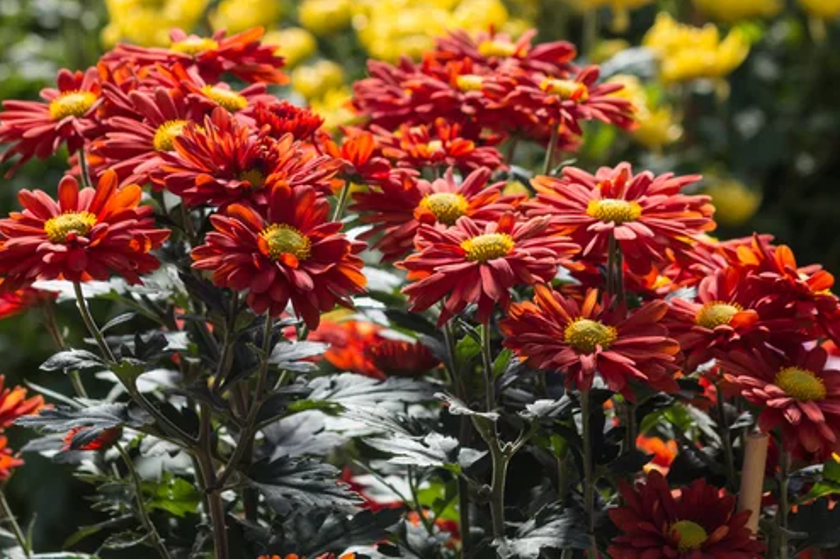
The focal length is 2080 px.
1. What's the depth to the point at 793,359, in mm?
832 mm.
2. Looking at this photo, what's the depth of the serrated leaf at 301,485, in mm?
846 mm.
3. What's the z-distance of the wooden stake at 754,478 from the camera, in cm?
83.5 cm.
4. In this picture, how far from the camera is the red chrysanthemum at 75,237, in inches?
31.3 in.
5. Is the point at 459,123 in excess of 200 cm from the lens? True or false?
False.
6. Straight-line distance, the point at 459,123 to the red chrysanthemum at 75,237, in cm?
23.1 cm.
